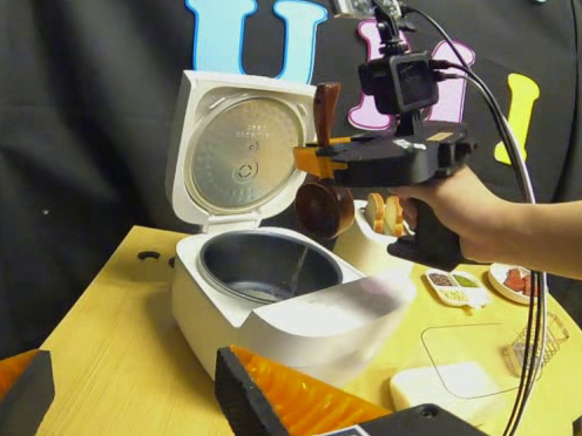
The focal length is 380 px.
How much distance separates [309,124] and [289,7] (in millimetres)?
430

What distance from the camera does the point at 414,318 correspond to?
2.394 ft

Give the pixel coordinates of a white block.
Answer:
[428,386]

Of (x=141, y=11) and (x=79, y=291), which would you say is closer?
(x=141, y=11)

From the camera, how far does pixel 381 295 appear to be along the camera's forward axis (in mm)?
437

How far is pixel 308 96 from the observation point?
0.532m

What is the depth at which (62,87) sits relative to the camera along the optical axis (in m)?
0.703

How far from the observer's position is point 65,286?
3.049 feet

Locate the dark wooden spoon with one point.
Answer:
[322, 208]

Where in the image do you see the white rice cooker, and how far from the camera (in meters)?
(281, 313), 0.371 meters

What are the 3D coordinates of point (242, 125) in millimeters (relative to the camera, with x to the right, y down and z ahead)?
(-64, -145, 509)

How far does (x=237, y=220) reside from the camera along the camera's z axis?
613mm

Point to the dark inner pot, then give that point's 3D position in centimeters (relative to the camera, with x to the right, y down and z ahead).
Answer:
(266, 265), at (-3.7, 8.8, 62.1)

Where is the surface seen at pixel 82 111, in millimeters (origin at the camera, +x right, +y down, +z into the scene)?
(-470, -285, 739)

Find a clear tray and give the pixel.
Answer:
(468, 353)

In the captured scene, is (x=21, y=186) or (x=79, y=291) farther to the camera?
(x=79, y=291)

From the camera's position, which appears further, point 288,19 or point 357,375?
point 288,19

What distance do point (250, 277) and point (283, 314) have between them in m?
0.260

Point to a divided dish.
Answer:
(449,287)

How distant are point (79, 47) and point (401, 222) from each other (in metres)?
0.814

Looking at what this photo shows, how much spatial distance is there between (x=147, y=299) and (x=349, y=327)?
403 millimetres

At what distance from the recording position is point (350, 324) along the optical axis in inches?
14.90

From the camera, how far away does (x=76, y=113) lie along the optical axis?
739 mm
